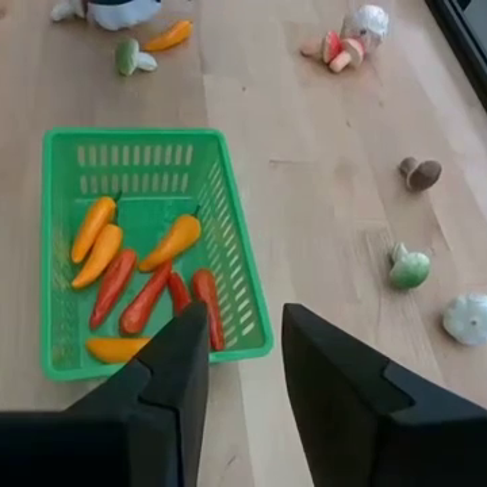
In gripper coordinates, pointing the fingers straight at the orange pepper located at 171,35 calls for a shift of 4.5 centimetres to the left and 9.6 centimetres up.
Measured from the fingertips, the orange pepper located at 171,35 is 36.5 centimetres away.
